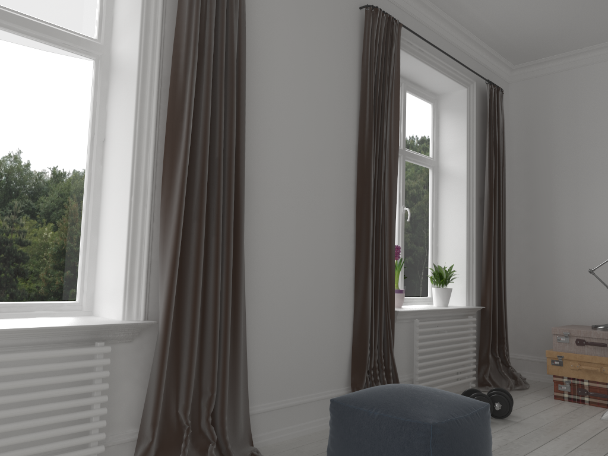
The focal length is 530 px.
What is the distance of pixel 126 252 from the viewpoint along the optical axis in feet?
7.54

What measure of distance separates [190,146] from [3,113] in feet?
2.61

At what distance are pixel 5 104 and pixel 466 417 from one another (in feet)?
7.67

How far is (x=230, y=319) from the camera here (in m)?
2.41

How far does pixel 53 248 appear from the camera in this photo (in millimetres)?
2387

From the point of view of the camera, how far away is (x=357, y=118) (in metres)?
3.47

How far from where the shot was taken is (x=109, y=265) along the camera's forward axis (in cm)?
239

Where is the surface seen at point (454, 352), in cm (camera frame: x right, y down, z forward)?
(116, 96, 406)

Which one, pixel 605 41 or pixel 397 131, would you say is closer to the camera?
pixel 397 131

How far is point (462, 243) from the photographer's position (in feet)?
15.1

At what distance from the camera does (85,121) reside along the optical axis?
8.26 feet

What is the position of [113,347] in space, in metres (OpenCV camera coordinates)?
(-0.80, 0.50, 2.20)

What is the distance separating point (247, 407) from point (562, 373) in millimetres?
2714

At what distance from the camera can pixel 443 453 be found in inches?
77.3

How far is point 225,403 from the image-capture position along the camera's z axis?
2.36 metres

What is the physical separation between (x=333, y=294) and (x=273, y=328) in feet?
1.73

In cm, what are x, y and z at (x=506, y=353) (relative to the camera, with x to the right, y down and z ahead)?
(179, 111, 464)

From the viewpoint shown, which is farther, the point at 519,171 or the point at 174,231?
the point at 519,171

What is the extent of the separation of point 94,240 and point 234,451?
1.18 metres

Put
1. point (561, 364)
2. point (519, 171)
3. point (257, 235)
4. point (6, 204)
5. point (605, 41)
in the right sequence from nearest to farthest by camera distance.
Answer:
point (6, 204) < point (257, 235) < point (561, 364) < point (605, 41) < point (519, 171)

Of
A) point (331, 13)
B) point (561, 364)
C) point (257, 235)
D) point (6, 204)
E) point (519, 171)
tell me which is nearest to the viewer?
point (6, 204)

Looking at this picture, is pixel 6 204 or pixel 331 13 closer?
pixel 6 204

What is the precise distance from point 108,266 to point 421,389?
149 centimetres
